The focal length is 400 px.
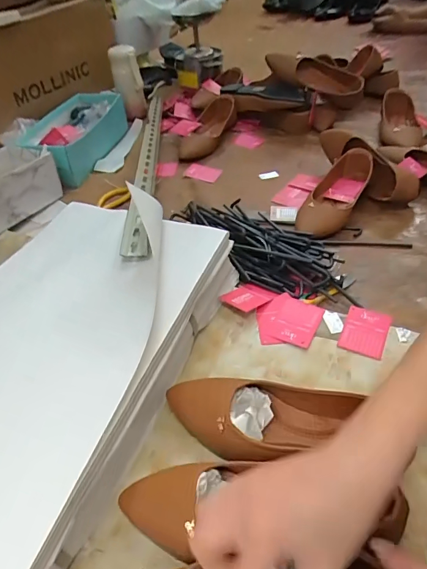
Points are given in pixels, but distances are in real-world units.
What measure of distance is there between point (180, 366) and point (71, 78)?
0.879 meters

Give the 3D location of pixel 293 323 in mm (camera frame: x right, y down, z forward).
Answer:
(105, 52, 530)

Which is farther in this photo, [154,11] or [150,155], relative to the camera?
[154,11]

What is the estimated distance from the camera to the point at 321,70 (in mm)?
954

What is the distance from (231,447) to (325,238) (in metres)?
0.396

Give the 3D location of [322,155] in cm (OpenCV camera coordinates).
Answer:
(23.2, -27.5, 86.5)

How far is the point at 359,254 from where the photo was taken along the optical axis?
25.07 inches

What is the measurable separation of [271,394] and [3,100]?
0.846 metres

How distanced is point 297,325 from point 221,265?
0.134 m

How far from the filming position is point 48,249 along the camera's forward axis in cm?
52.2

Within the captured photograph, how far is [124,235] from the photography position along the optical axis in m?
0.536

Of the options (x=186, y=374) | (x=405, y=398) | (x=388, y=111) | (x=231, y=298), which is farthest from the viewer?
(x=388, y=111)

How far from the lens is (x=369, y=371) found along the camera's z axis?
47.4 cm

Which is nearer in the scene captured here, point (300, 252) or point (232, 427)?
point (232, 427)

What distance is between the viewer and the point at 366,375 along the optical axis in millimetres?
471

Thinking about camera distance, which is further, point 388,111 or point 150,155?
point 388,111

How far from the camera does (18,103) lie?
0.912 meters

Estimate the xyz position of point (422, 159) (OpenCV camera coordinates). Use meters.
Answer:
(0.415, -0.249, 0.804)

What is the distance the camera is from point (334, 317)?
53.7 cm

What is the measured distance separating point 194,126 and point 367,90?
0.477 meters

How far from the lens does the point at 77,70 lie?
102.6 centimetres

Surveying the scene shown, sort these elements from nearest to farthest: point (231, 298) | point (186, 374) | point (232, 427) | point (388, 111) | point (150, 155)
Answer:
point (232, 427) → point (186, 374) → point (231, 298) → point (150, 155) → point (388, 111)

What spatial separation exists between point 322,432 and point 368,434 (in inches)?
4.85
